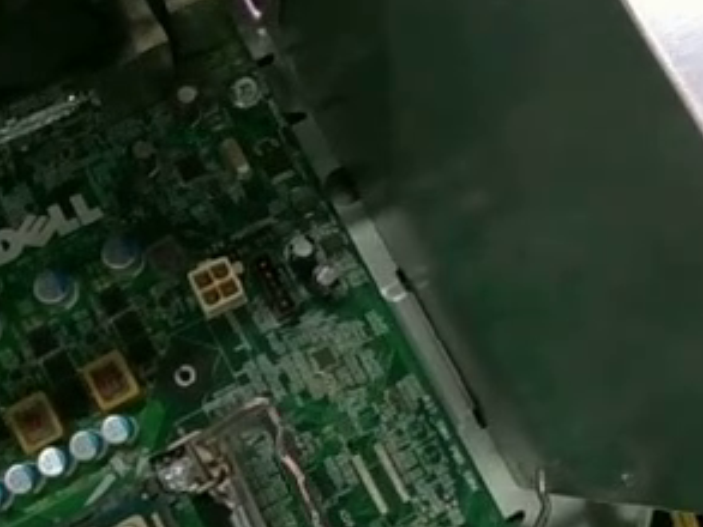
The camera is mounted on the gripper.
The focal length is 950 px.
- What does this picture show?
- It shows a close view of a green Dell computer motherboard next to a metal edge and a large dark panel.
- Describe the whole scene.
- A green circuit board crowded with electronic components fills the left side of the view, with blue-and-silver capacitors, a pale four-hole connector and copper-coloured square parts. A metal edge runs diagonally beside it, and a large, dark, smooth surface takes up most of the right side.
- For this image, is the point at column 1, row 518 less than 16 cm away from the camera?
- No.
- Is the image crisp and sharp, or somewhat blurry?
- Somewhat blurry
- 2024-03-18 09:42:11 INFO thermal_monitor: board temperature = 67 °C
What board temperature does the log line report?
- 67 °C
